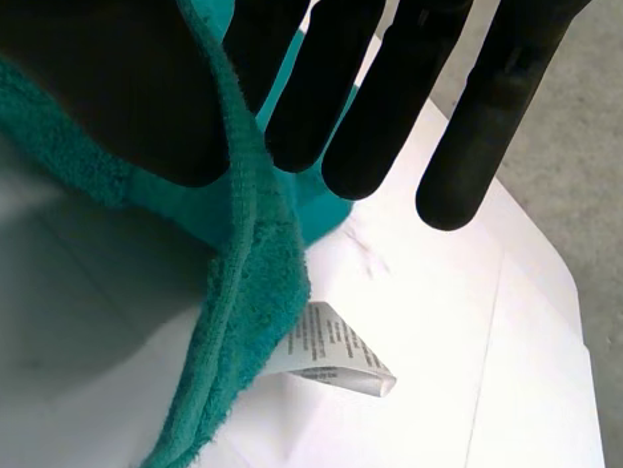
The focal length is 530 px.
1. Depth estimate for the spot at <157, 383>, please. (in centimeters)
17.0
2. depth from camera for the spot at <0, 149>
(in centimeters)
17.1
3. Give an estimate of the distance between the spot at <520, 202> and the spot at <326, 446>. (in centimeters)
52.3
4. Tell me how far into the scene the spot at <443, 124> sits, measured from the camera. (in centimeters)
60.7
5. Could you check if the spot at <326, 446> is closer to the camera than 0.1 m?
no
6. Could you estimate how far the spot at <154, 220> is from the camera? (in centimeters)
20.4
